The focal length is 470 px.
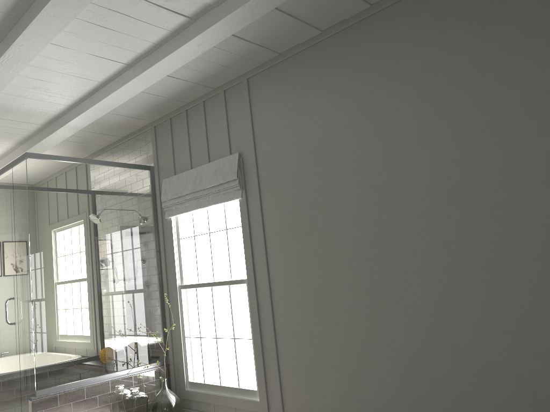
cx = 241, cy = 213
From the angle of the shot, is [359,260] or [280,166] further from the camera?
[280,166]

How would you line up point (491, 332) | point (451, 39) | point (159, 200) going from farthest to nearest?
point (159, 200) → point (451, 39) → point (491, 332)

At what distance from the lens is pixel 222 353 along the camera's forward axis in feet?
12.8

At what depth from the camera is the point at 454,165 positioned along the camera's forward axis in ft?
8.52

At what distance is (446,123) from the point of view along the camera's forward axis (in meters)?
2.63

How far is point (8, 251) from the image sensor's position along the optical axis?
13.3 feet

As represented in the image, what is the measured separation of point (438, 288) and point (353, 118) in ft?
3.84

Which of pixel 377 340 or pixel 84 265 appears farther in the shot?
pixel 84 265

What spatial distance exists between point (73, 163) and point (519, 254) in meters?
3.39

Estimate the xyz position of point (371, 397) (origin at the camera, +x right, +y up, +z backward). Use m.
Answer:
(0.80, -1.13, -2.92)

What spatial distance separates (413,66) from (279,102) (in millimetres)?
1028

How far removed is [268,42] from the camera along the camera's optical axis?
330 cm

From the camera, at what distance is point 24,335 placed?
12.4 ft

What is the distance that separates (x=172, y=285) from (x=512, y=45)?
3.19 m

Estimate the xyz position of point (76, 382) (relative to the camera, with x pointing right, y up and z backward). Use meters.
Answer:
(-1.33, -1.35, -3.79)

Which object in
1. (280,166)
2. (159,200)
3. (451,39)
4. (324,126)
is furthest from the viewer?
(159,200)

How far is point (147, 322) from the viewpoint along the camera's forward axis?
4359 millimetres

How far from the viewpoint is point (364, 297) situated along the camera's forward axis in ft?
9.74

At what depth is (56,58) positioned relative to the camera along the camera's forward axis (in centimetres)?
321

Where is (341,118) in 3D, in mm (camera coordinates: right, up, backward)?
(655, 623, -3122)

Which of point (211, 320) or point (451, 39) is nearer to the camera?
point (451, 39)

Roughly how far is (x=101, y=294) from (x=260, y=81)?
7.30 ft

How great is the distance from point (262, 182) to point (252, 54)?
94cm
